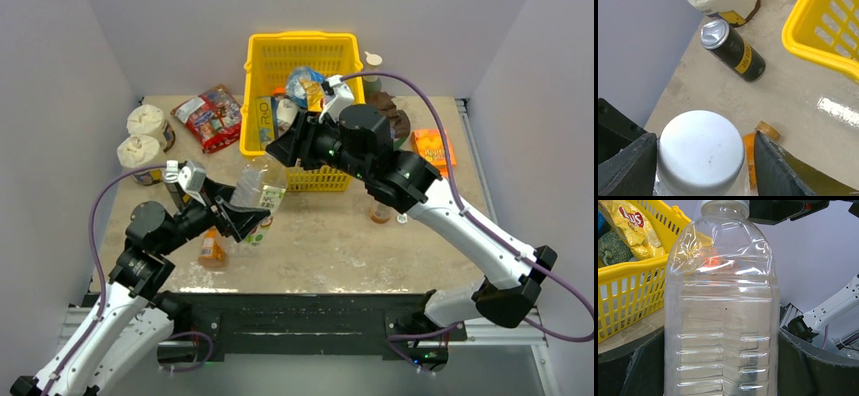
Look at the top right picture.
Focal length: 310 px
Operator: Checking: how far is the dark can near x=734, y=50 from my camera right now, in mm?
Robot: 522 mm.
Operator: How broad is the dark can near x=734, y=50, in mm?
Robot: 52 mm.
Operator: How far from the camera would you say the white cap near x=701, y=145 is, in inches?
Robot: 5.4 in.
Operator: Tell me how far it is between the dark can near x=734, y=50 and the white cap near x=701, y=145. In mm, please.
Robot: 403 mm.
